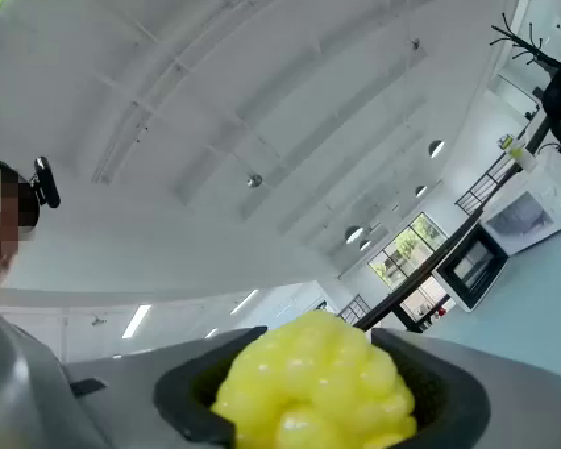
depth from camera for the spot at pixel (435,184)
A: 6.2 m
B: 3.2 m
A: 6.2 m
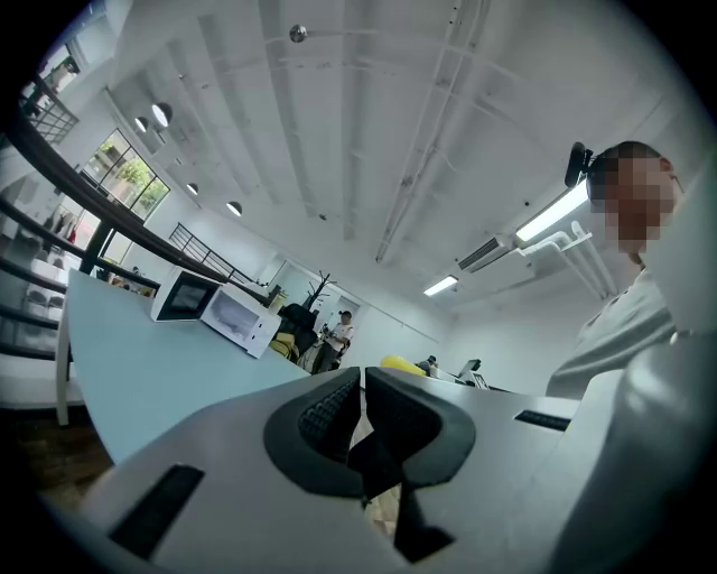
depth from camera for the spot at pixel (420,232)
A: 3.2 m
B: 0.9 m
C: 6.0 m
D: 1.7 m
A: 3.2 m
